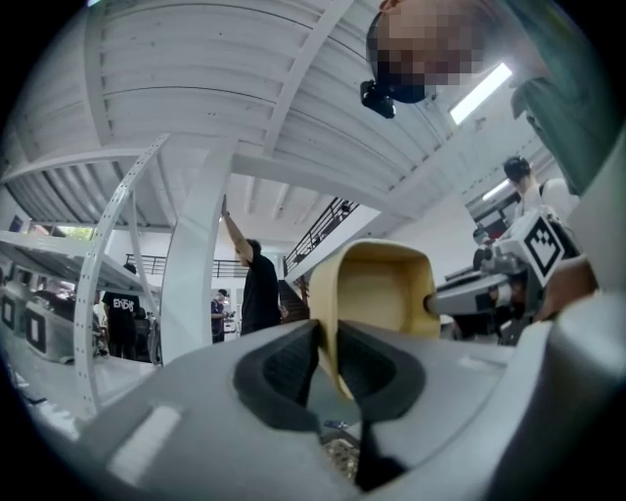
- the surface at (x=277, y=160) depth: 126.6 centimeters
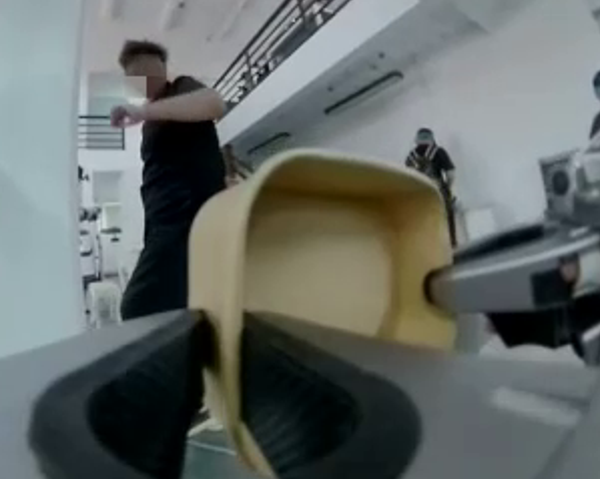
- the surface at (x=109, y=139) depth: 451.7 centimeters
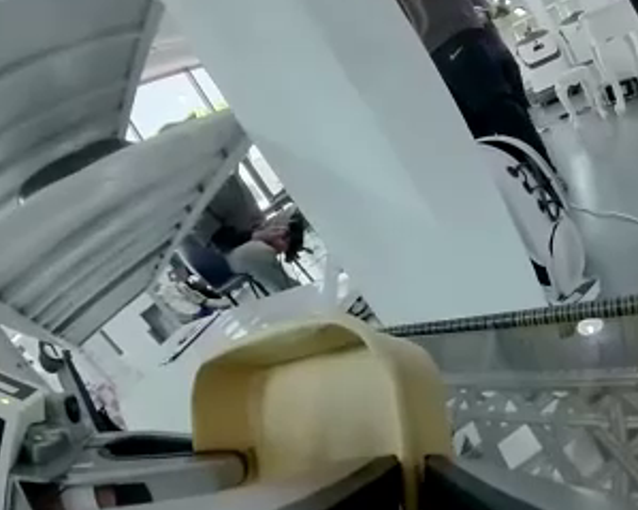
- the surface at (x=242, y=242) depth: 161.0 centimeters
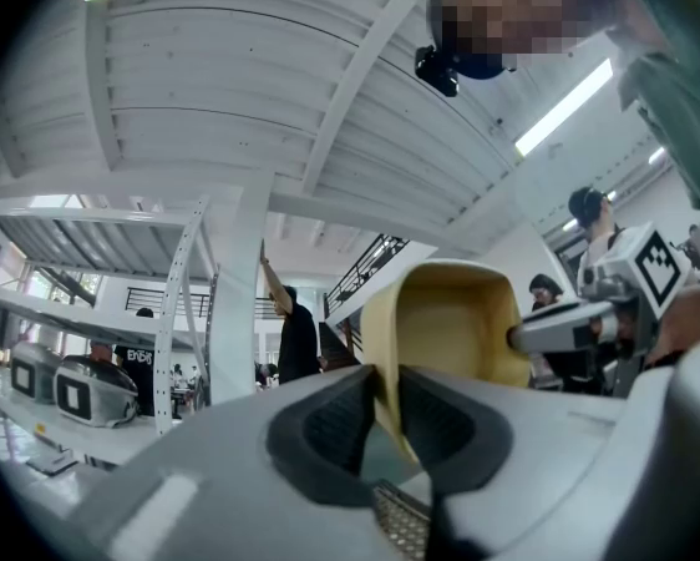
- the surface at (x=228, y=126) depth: 102.8 centimeters
